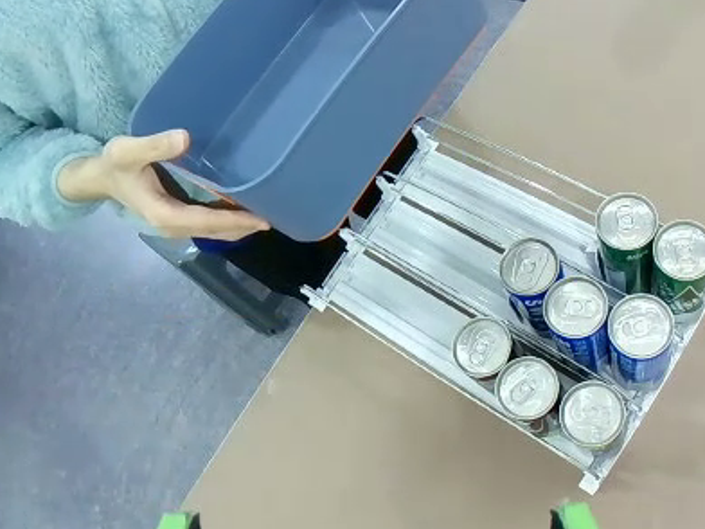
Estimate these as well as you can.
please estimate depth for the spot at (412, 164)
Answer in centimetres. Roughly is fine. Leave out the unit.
76
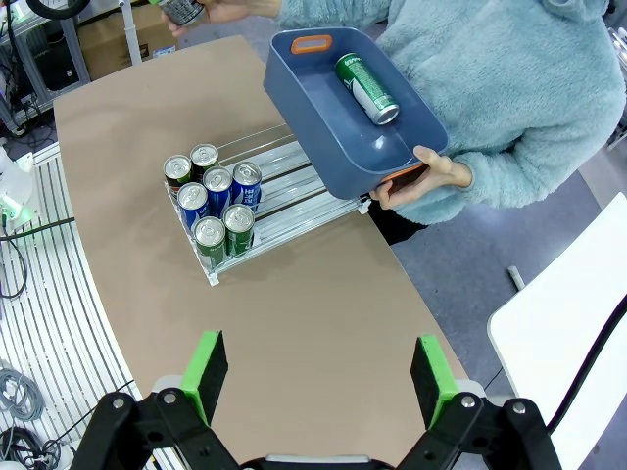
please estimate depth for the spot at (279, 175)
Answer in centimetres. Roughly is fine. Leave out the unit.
77
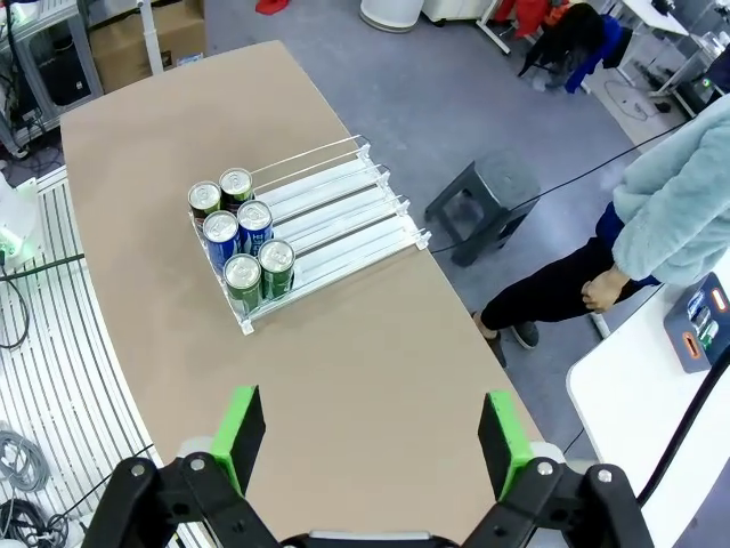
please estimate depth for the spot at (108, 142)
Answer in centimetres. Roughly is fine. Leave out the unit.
73
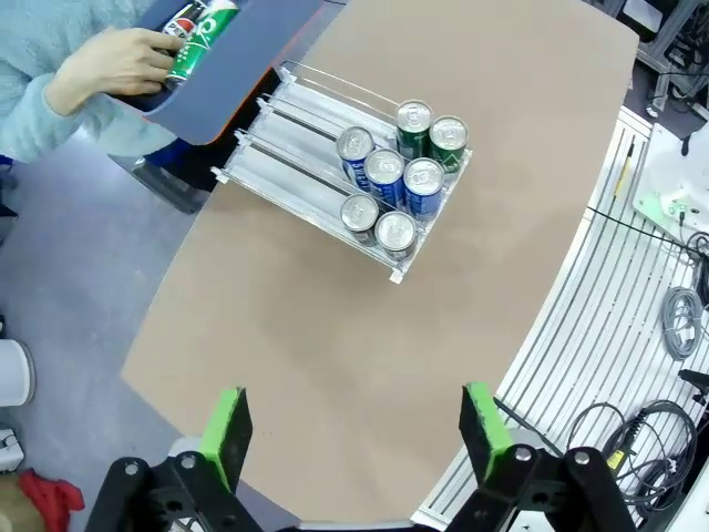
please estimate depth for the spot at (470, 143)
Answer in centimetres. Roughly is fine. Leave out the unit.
64
